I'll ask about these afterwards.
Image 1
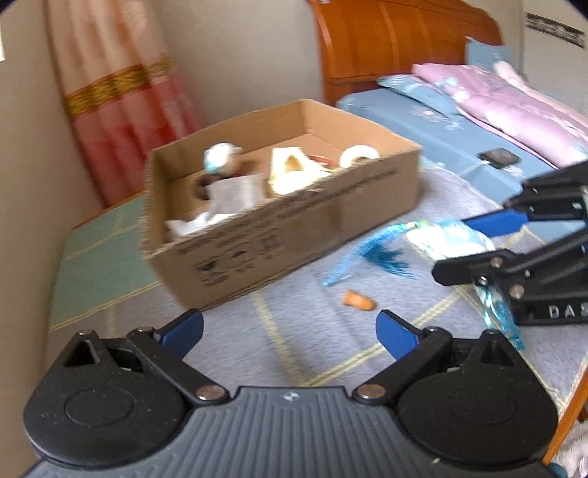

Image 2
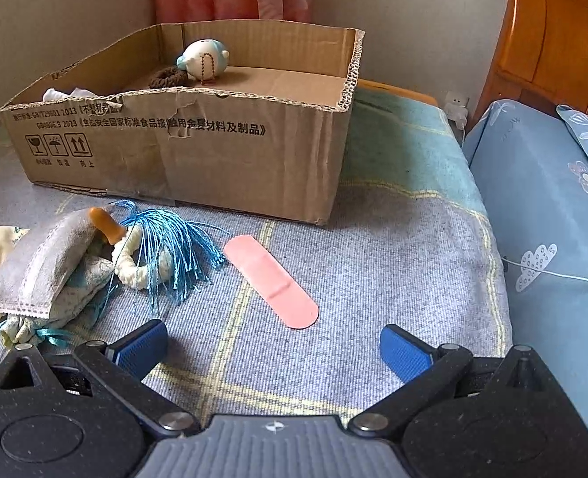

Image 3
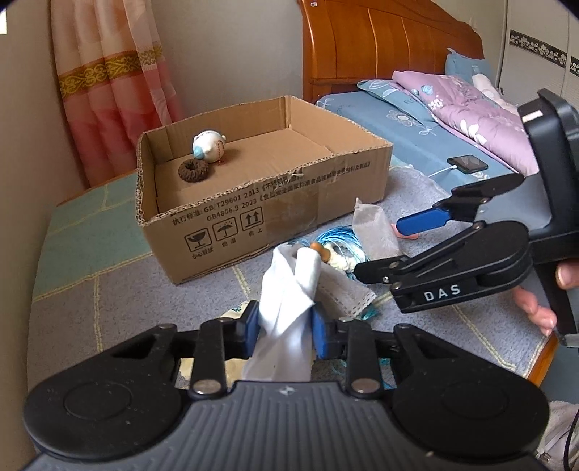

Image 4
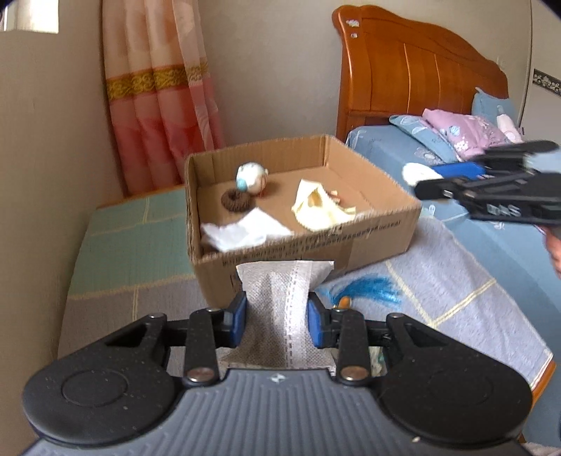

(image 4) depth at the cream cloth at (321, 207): 30.5 cm
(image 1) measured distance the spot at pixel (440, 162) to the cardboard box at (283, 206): 68.0 cm
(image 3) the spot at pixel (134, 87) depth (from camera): 53.6 cm
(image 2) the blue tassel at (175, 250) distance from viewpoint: 16.7 cm
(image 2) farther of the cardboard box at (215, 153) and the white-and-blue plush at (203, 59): the white-and-blue plush
